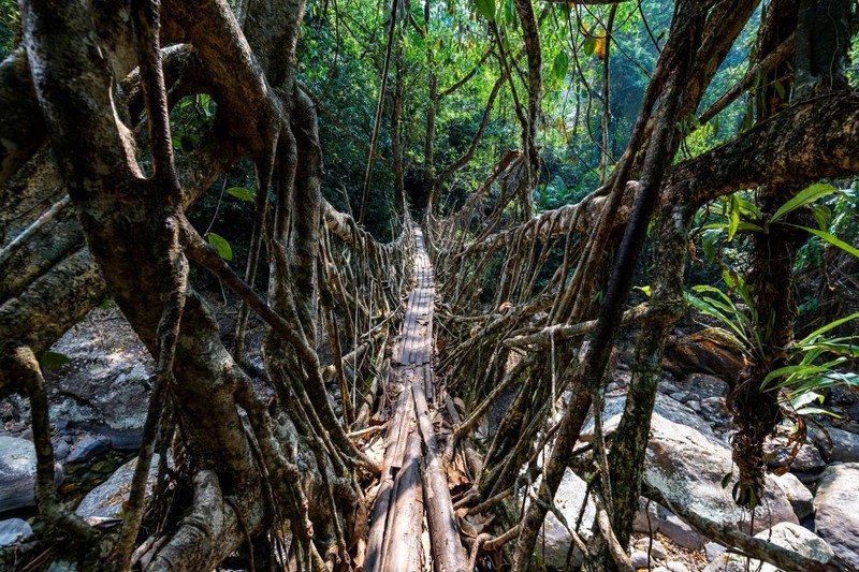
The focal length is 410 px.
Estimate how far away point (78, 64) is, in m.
0.789
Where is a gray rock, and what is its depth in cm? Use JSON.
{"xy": [703, 477], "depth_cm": 307.4}
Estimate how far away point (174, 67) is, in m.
1.136
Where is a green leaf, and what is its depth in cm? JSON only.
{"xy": [792, 372], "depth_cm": 125.2}
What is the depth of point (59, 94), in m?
0.785
